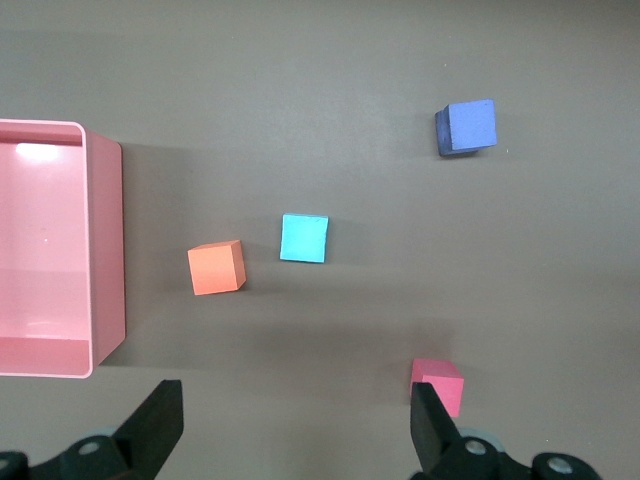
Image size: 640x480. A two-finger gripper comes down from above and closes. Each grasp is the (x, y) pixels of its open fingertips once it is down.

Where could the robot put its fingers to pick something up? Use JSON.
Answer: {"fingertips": [[456, 160], [473, 95]]}

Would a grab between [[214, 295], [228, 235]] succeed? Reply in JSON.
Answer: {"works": true}

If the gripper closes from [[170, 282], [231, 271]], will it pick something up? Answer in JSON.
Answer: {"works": false, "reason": "finger_hits_object"}

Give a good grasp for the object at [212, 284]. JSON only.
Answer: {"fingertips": [[219, 297], [221, 234]]}

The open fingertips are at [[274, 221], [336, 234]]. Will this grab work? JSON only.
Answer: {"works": true}

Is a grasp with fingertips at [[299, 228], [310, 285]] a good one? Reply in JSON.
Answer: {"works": false, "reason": "finger_hits_object"}

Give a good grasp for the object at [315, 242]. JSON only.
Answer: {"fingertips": [[277, 234], [332, 239]]}

